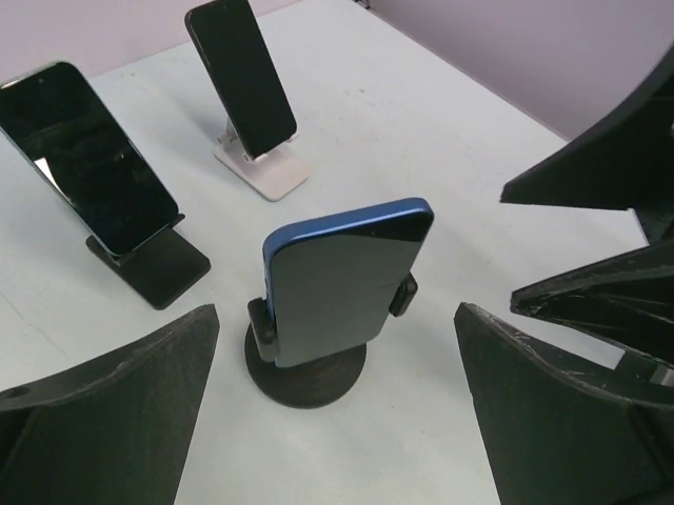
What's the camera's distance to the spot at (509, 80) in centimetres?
68.7

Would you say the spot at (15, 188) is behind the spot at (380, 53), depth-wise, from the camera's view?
nope

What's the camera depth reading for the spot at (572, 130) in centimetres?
66.0

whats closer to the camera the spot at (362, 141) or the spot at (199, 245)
spot at (199, 245)

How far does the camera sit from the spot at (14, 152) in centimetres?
46.9

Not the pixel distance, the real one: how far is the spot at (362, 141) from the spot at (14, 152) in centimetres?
41.4

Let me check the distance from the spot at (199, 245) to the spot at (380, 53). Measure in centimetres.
44.5

